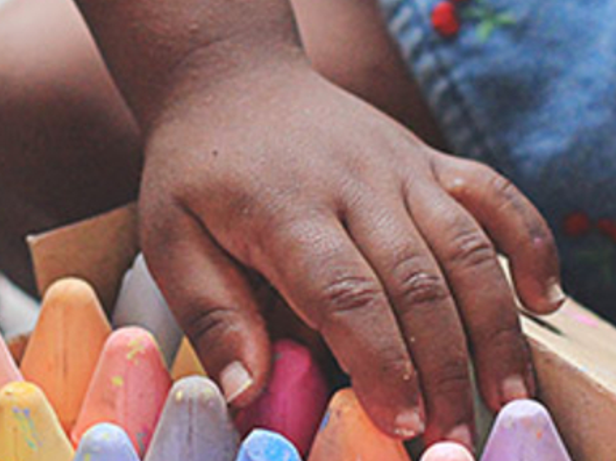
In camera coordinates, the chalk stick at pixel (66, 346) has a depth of 656 mm.
